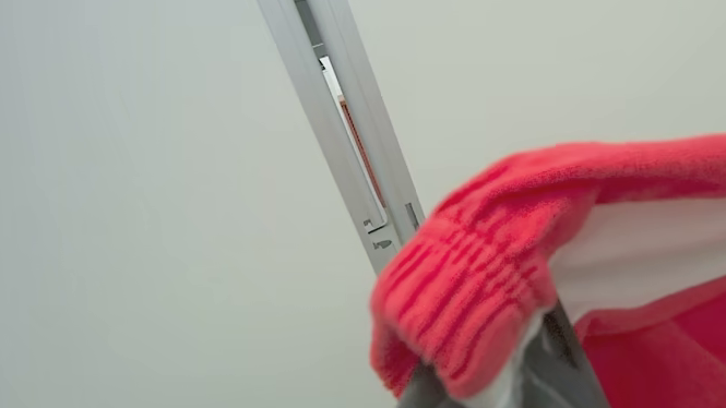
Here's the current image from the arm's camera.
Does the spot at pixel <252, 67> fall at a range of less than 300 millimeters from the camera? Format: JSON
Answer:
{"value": false}
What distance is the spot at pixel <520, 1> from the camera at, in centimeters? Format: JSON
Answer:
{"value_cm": 60.5}
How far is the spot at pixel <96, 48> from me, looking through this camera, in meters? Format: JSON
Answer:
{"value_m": 0.520}
